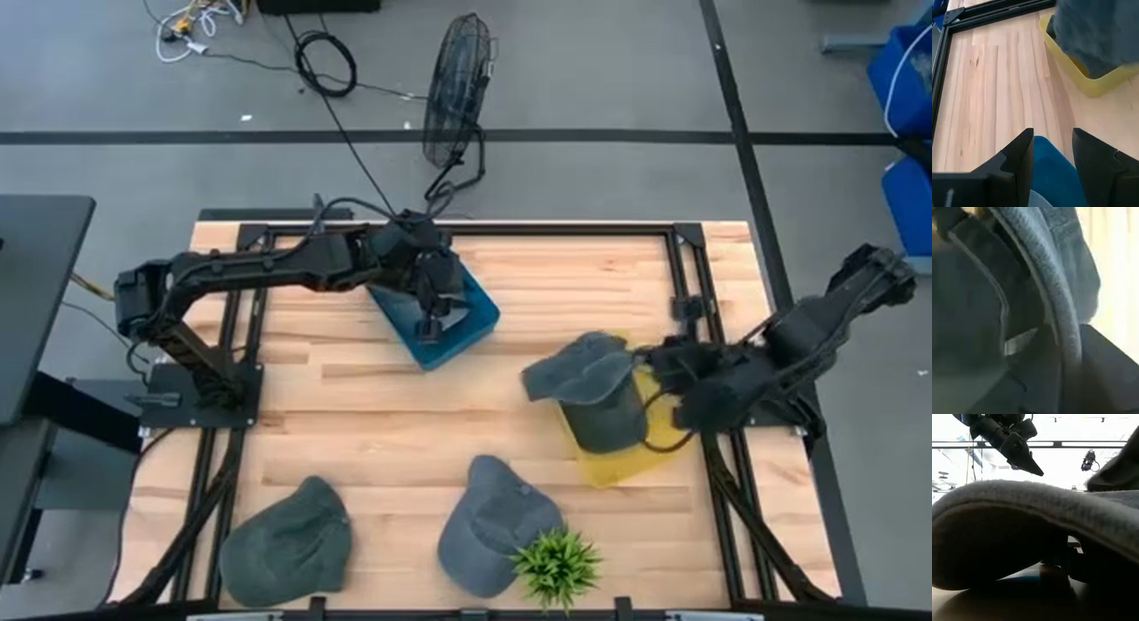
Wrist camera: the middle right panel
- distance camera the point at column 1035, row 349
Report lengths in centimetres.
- 8.7 cm
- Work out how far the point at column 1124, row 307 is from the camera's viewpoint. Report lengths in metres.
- 0.439 m
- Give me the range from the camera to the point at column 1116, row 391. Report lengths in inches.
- 2.7 in
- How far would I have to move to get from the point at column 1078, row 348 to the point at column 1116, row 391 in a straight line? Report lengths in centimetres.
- 2.1 cm
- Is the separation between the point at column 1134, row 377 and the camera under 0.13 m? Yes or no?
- Yes
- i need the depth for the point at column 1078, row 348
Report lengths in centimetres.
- 8.9 cm
